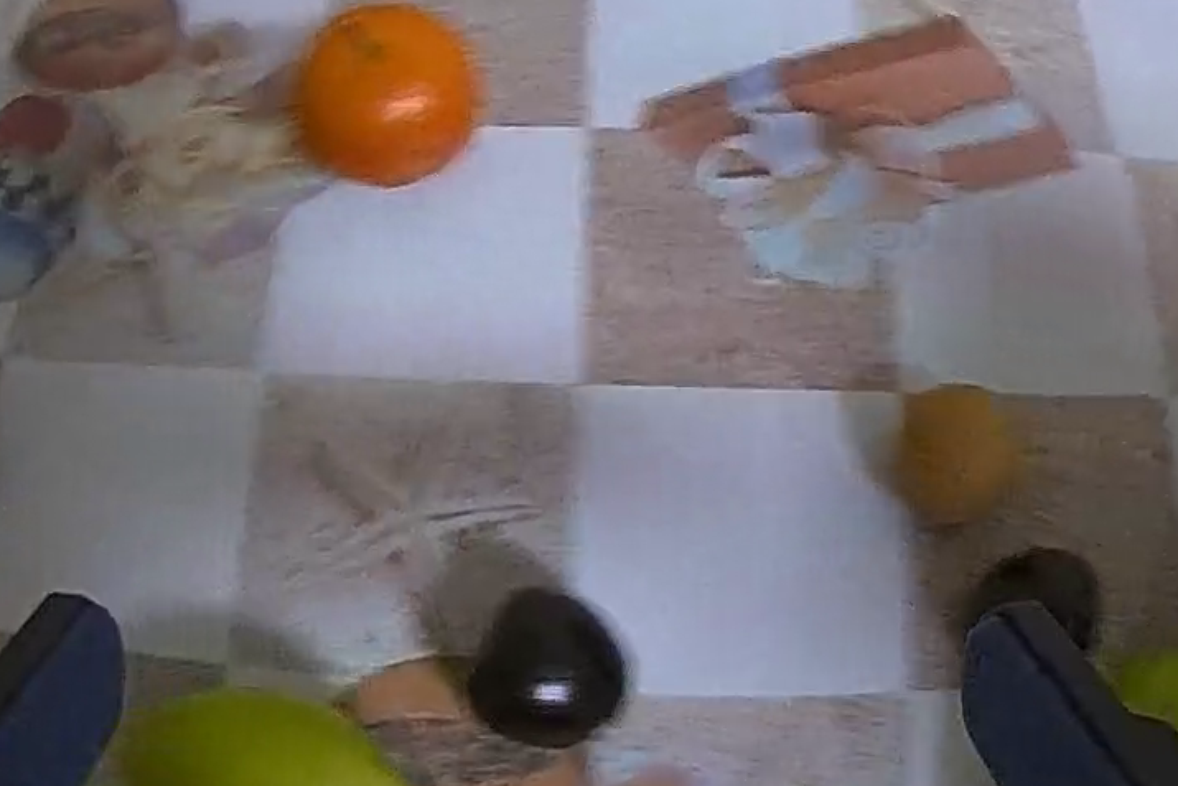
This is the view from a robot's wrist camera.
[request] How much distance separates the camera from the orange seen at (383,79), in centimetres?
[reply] It's about 19.9 centimetres away.
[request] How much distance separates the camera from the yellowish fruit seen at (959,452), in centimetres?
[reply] It's about 17.5 centimetres away.
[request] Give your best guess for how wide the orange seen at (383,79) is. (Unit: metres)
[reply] Just about 0.038 metres.
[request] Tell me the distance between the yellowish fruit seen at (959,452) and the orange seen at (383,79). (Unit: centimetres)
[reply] Best guess: 13.4 centimetres.
